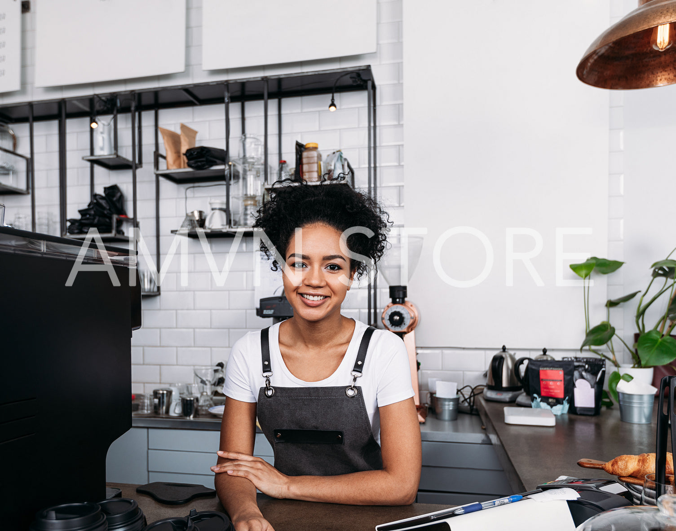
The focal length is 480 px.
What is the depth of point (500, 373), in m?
2.34
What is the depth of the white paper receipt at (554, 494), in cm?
78.7
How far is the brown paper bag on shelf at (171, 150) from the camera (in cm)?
291.2
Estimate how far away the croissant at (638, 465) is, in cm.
102.9
